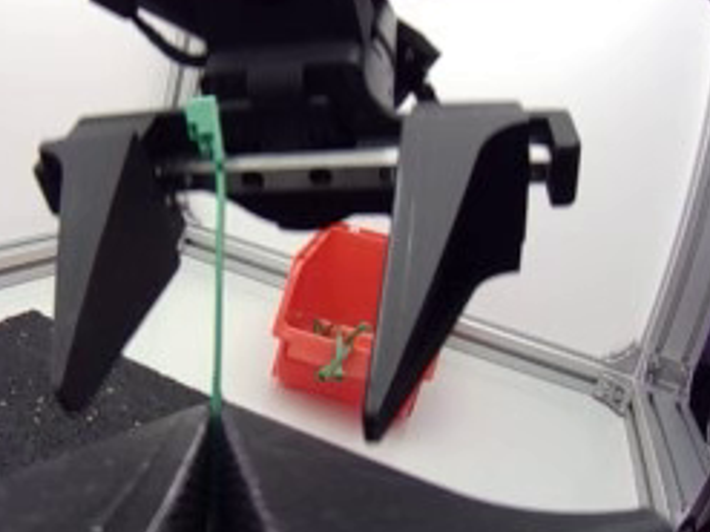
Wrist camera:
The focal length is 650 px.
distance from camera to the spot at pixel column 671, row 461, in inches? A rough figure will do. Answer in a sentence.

The depth of the spot at pixel column 671, row 461 is 22 inches.

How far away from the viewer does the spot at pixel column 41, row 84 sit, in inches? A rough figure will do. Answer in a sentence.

From the viewpoint of this photo, the spot at pixel column 41, row 84 is 26 inches away.

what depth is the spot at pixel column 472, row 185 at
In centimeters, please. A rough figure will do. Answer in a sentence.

Measured from the camera, the spot at pixel column 472, row 185 is 15 centimeters away.

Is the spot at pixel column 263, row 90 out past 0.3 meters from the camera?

No

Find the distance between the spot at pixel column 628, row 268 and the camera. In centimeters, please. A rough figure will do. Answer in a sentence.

Relative to the camera, the spot at pixel column 628, row 268 sits at a depth of 78 centimeters.

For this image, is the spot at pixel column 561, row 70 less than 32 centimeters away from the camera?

No

